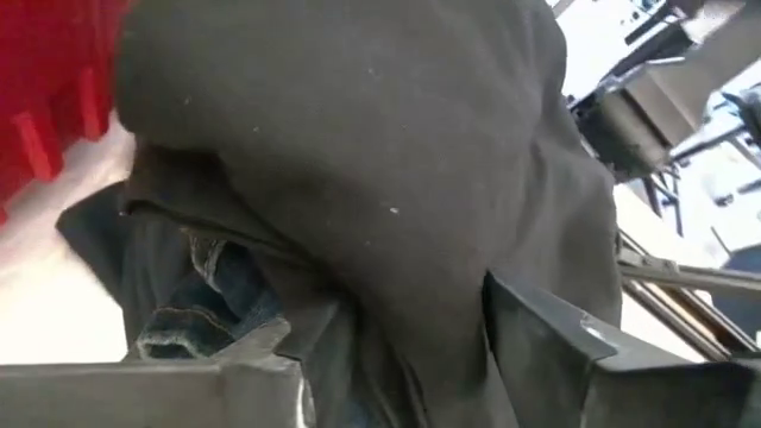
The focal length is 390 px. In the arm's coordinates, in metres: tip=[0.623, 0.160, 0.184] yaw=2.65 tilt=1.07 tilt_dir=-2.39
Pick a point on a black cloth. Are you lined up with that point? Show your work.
Black cloth: at (358, 156)
Going straight down, the gripper lands at: (419, 284)
Offset right in the image ≈ -0.033 m
Offset up in the image ≈ 0.011 m
Image right, in the arm's axes = (cos(yaw), sin(yaw)) = (cos(2.65), sin(2.65)) = (-0.882, 0.472)
Image up, in the arm's axes = (-sin(yaw), cos(yaw)) = (-0.472, -0.882)
Move = offset right × image right + offset up × image up = -0.033 × (-0.882, 0.472) + 0.011 × (-0.472, -0.882) = (0.024, -0.025) m
New position = tip + move = (0.623, 0.160) + (0.024, -0.025) = (0.647, 0.135) m
Length of the move = √(0.024² + (-0.025)²) = 0.035 m
Lined up (within 0.02 m)? 0.035 ≥ 0.02, so no
